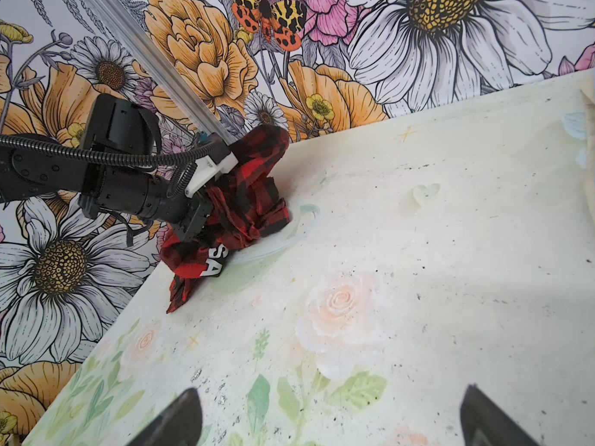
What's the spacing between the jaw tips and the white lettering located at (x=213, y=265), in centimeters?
42.3 centimeters
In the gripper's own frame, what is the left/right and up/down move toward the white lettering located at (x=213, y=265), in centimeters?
left by 18.5 centimeters, down by 16.3 centimeters
